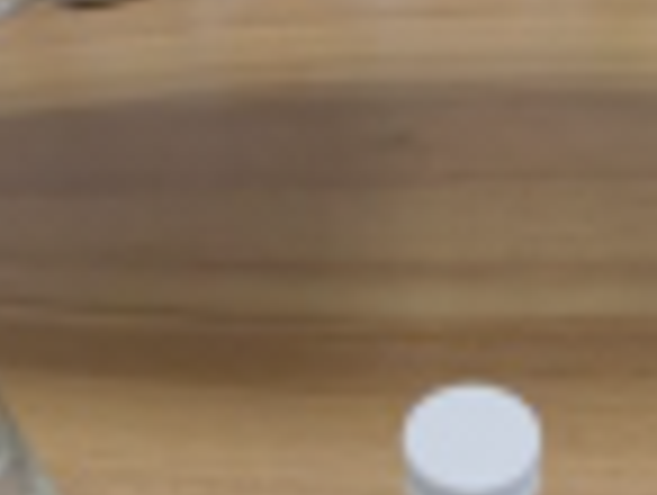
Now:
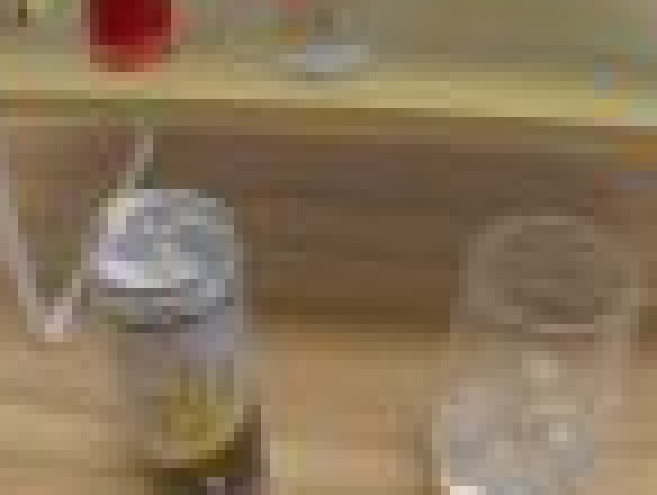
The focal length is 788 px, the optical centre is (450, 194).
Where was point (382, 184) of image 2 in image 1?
[87, 162]
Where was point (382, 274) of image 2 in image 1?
[16, 286]
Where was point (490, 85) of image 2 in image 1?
out of view
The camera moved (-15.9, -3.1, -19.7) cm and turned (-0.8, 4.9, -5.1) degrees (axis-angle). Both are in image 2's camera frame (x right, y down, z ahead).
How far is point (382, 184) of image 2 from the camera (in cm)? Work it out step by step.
In image 1: (87, 162)
Lens distortion: too large to triangulate
Depth ≈ 53.8 cm
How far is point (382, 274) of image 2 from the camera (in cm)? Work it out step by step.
In image 1: (16, 286)
Lens distortion: too large to triangulate
Depth ≈ 46.1 cm
